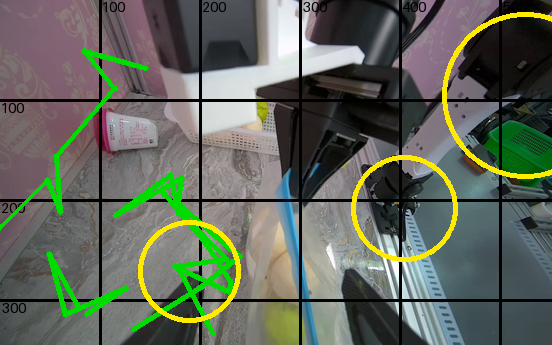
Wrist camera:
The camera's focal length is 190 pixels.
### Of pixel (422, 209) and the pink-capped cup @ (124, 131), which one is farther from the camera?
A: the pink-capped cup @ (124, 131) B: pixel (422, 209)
B

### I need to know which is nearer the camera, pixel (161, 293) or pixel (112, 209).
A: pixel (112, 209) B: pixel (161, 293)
B

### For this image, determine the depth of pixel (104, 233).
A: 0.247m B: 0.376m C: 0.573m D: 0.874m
B

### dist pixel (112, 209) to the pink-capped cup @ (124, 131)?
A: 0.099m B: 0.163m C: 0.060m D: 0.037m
B

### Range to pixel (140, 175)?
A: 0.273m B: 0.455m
B

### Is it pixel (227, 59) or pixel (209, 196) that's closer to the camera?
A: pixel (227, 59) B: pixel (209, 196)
A

